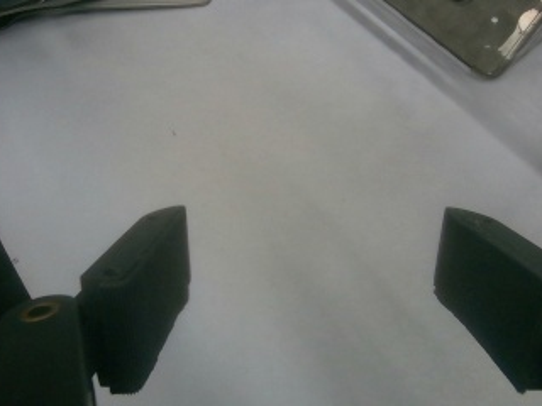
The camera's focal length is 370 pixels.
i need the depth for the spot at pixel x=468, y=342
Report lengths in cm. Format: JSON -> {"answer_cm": 16.7}
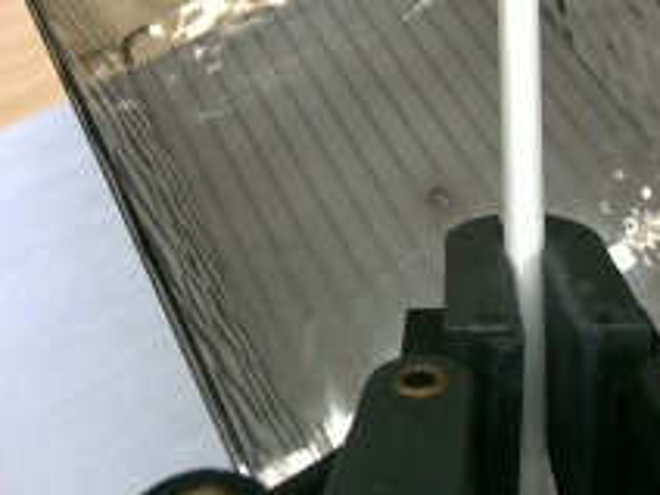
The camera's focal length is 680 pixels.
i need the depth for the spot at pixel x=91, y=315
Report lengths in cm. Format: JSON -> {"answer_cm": 24.1}
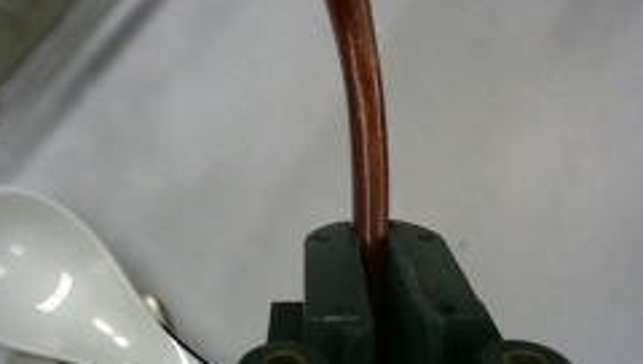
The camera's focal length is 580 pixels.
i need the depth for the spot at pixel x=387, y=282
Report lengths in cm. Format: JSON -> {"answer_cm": 9.2}
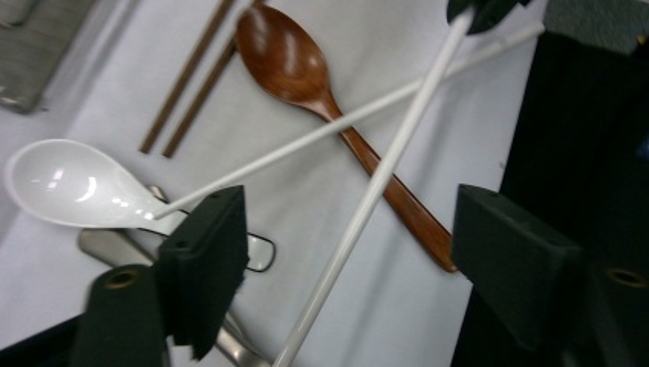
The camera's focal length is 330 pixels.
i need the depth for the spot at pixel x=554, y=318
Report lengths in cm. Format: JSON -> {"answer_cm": 6.5}
